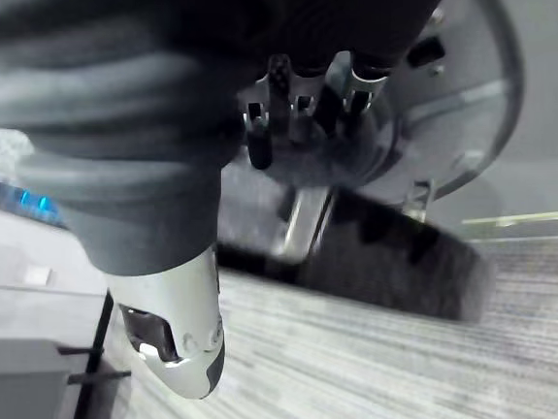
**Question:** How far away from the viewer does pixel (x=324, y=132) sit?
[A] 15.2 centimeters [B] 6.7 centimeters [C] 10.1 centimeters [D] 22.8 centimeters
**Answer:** A

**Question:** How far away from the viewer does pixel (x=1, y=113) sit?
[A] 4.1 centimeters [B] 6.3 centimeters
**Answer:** A

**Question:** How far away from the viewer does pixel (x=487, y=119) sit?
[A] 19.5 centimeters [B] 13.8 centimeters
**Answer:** A

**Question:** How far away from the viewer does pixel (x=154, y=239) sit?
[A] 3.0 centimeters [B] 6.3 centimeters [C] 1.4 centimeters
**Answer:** B

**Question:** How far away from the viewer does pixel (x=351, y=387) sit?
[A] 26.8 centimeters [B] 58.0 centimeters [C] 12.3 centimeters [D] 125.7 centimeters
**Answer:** B

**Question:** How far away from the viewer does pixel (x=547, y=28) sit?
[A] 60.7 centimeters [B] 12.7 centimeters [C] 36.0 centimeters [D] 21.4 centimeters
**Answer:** B

